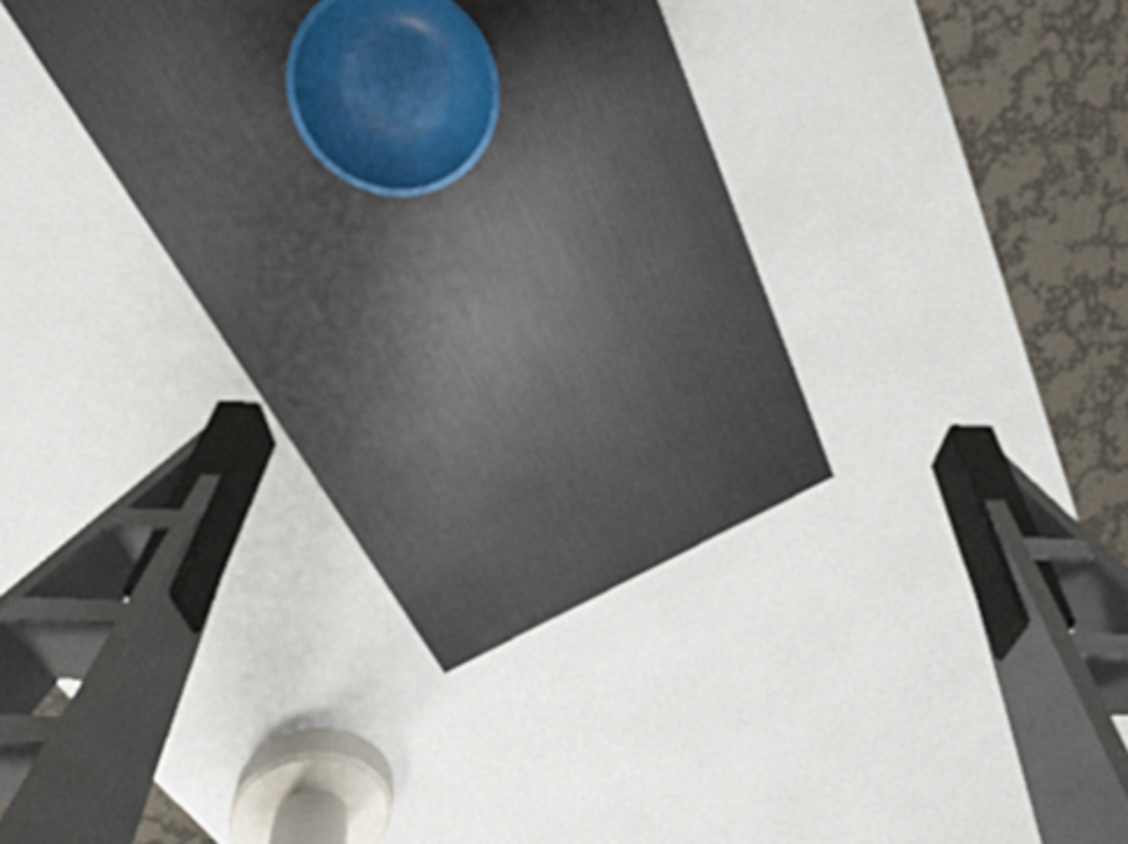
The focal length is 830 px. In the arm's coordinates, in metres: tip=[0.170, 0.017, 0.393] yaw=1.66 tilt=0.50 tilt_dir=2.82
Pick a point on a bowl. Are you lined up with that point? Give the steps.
Bowl: at (391, 87)
Going straight down, the gripper lands at: (473, 183)
Offset right in the image ~ -0.036 m
Offset up in the image ~ 0.043 m
Image right, in the arm's axes = (cos(yaw), sin(yaw)) = (cos(1.66), sin(1.66)) = (-0.089, 0.996)
Image up, in the arm's axes = (-sin(yaw), cos(yaw)) = (-0.996, -0.089)
Move = offset right * image right + offset up * image up = -0.036 * (-0.089, 0.996) + 0.043 * (-0.996, -0.089) = (-0.040, -0.040) m
Target = tip + move = (0.170, 0.017) + (-0.040, -0.040) = (0.130, -0.023) m
Length of the move = sqrt((-0.040)**2 + (-0.040)**2) = 0.057 m
Lined up (within 0.02 m)? 0.057 >= 0.02, so no
